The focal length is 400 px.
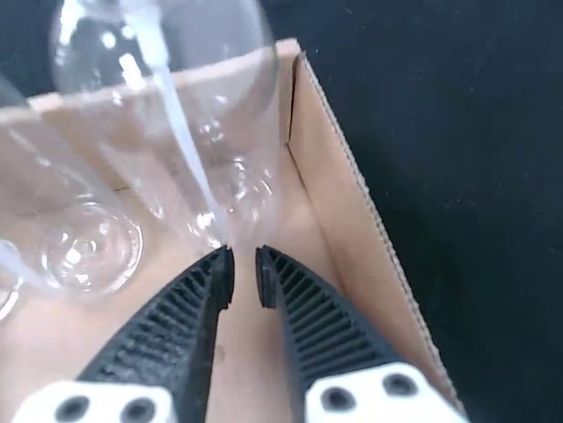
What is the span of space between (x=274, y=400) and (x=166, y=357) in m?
0.059

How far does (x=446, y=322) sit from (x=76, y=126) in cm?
13.9

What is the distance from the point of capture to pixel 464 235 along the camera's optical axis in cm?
15.2

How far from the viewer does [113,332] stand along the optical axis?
14.0 centimetres

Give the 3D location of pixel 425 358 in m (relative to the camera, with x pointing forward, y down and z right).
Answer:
(0.092, 0.035, 0.034)

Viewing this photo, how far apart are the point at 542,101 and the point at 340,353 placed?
153 millimetres

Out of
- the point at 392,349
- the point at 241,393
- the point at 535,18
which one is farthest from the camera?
the point at 535,18

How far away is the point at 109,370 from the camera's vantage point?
82mm

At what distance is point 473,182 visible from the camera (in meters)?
0.159

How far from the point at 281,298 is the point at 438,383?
41 millimetres

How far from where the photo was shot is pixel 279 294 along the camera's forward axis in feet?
0.353

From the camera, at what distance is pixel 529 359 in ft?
0.450

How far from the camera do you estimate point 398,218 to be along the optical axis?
0.506 feet

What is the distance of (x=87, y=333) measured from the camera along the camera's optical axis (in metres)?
0.140

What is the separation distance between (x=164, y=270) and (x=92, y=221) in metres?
0.033

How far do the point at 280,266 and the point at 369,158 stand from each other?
0.069 meters

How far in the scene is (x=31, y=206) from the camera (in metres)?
0.144

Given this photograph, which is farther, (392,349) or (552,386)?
(552,386)

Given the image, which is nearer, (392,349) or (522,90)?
(392,349)

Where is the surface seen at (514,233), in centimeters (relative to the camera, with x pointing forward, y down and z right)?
(15.2, 1.0, 9.0)

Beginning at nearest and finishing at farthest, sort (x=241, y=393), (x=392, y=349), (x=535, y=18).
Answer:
(x=392, y=349) → (x=241, y=393) → (x=535, y=18)

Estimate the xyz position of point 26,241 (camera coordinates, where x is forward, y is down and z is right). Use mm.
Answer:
(146, 13, -91)
